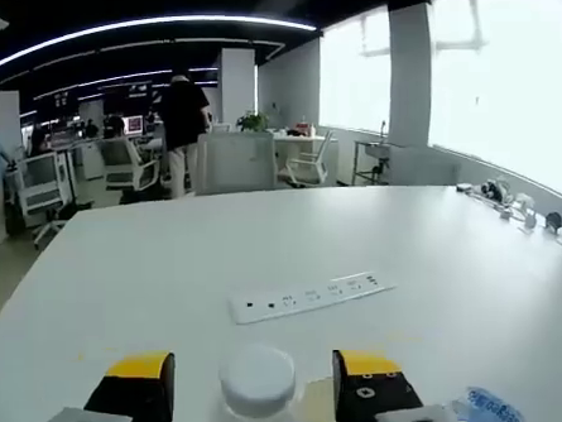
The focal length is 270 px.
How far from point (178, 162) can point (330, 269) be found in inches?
91.91

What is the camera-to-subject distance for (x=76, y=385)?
19.6 cm

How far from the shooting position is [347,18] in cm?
315.4

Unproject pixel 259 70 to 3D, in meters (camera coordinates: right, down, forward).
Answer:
(-0.469, -3.650, 6.200)

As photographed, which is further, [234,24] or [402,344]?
[234,24]

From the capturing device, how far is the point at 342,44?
350.1 centimetres

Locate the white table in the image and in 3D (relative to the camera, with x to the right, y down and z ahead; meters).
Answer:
(155,264), at (-0.245, 0.103, 0.477)

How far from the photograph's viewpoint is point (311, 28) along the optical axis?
148.28 inches

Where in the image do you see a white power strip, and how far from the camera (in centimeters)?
[312, 296], 41.9 centimeters

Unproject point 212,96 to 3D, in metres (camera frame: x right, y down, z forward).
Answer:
(-1.504, -2.670, 5.625)

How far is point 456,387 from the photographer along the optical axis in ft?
0.760

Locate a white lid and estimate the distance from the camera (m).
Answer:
(258, 373), 0.094 m

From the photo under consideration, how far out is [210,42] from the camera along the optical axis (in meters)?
4.589

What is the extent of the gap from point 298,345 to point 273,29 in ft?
17.480

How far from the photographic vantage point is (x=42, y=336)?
0.809ft

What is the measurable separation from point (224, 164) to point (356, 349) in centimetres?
137.3

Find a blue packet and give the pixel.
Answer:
(491, 412)

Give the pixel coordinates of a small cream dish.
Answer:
(317, 416)

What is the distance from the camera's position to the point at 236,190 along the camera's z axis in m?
1.567

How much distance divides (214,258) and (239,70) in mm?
5711

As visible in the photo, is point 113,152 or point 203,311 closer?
point 203,311

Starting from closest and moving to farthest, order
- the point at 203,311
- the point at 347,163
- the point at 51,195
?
the point at 203,311 → the point at 51,195 → the point at 347,163
